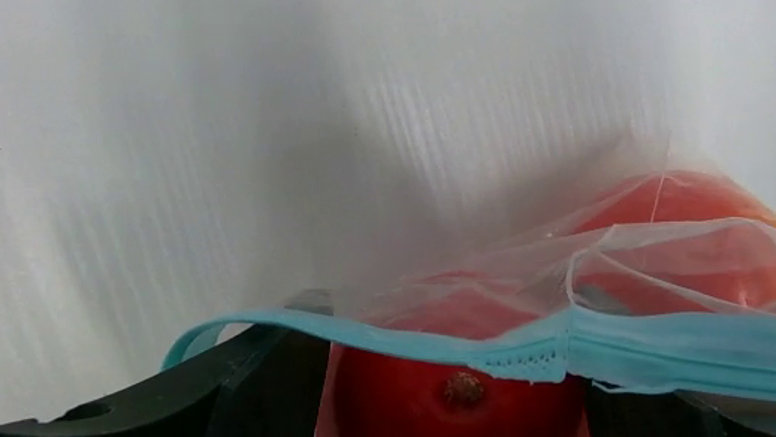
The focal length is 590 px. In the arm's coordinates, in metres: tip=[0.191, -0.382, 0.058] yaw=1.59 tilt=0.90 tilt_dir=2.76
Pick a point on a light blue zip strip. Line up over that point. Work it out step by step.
Light blue zip strip: at (739, 355)
Where the gripper would land: (405, 285)
Offset right in the picture ≈ 0.014 m
Offset up in the picture ≈ 0.003 m
Picture right, in the arm's axes = (cos(yaw), sin(yaw)) = (cos(1.59), sin(1.59)) = (-0.019, 1.000)
Picture up, in the arm's axes = (-sin(yaw), cos(yaw)) = (-1.000, -0.019)
Move = offset right × picture right + offset up × picture up = 0.014 × (-0.019, 1.000) + 0.003 × (-1.000, -0.019) = (-0.003, 0.014) m
Goal = tip + move = (0.191, -0.382) + (-0.003, 0.014) = (0.188, -0.368) m
Distance to move = √((-0.003)² + 0.014²) = 0.014 m
Lined up already (within 0.02 m)? 0.014 < 0.02, so yes
